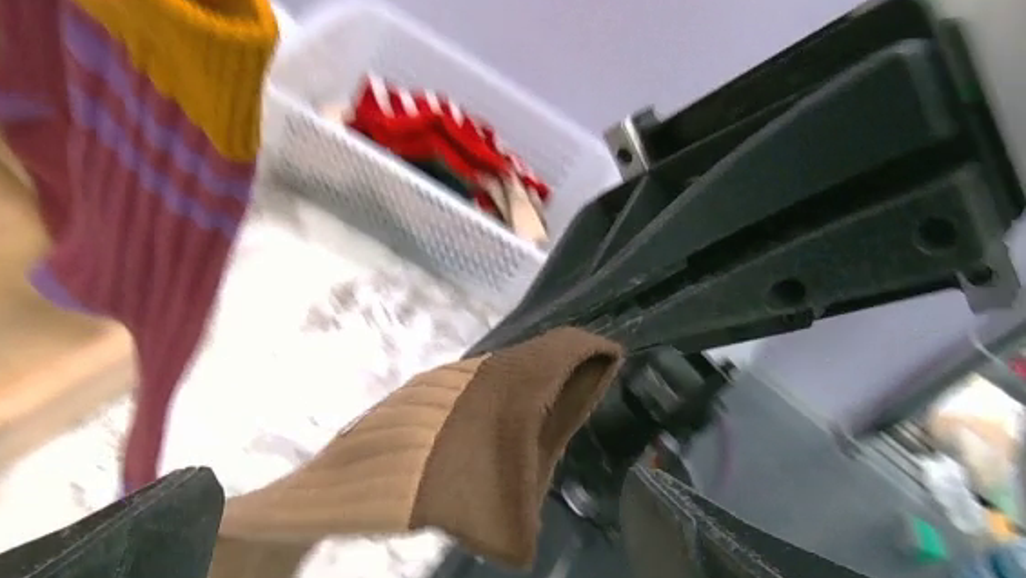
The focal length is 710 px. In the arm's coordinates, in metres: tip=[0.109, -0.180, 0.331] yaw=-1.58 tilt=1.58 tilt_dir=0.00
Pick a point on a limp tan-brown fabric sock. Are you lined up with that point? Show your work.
Limp tan-brown fabric sock: at (454, 455)
Going straight down, the gripper lands at: (408, 500)
Offset right in the image ~ 0.008 m
Offset up in the image ~ 0.010 m
Image right, in the arm's axes = (cos(yaw), sin(yaw)) = (cos(-1.58), sin(-1.58)) = (-0.009, -1.000)
Image up, in the arm's axes = (-sin(yaw), cos(yaw)) = (1.000, -0.009)
Move = offset right * image right + offset up * image up = 0.008 * (-0.009, -1.000) + 0.010 * (1.000, -0.009) = (0.010, -0.008) m
New position = tip + move = (0.109, -0.180) + (0.010, -0.008) = (0.119, -0.188) m
Length of the move = sqrt(0.010**2 + (-0.008)**2) = 0.013 m
Lined up (within 0.02 m)? 0.013 < 0.02, so yes
